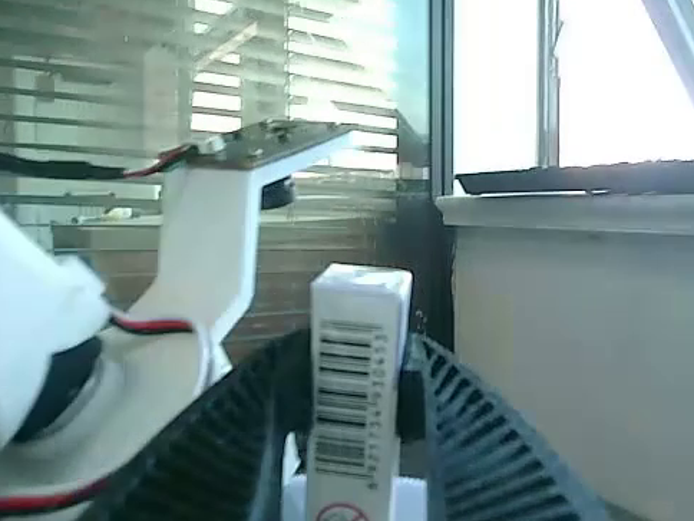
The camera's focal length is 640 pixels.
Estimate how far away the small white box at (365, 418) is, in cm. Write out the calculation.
Physical size ≈ 1.6 cm
Opposite edges: (313, 415), (396, 421)
Apparent size = √((396 − 313)² + (421 − 415)²) = 83 px
Depth = focal length × physical size ÷ apparent size = 640 × 1.6 ÷ 83 = 12.3 cm
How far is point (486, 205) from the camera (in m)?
0.645
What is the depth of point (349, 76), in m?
0.750
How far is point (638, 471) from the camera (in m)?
0.550
